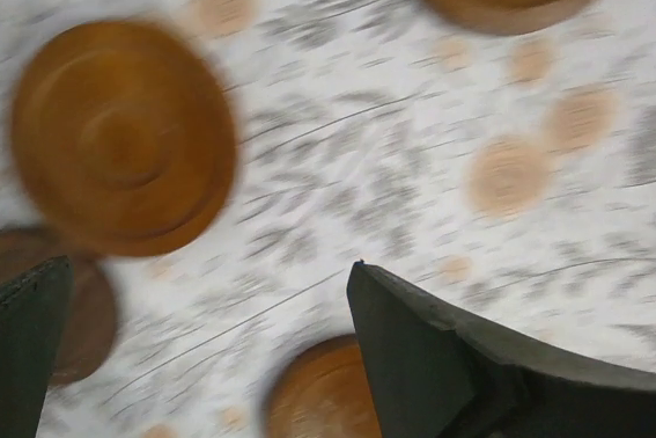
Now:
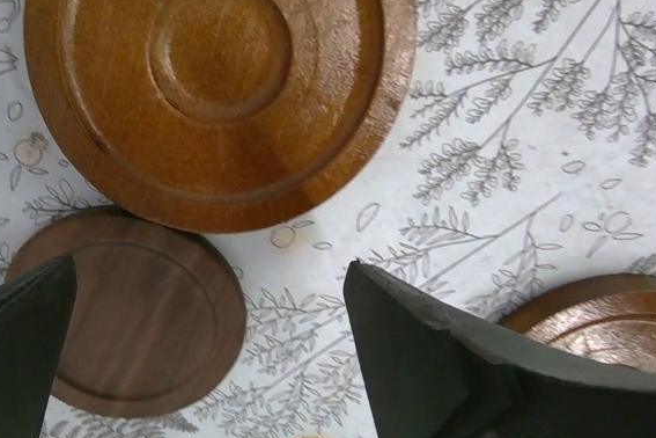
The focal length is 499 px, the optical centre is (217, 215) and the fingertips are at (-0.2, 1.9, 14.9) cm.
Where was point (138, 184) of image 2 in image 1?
[62, 216]
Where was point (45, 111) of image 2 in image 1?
[16, 158]
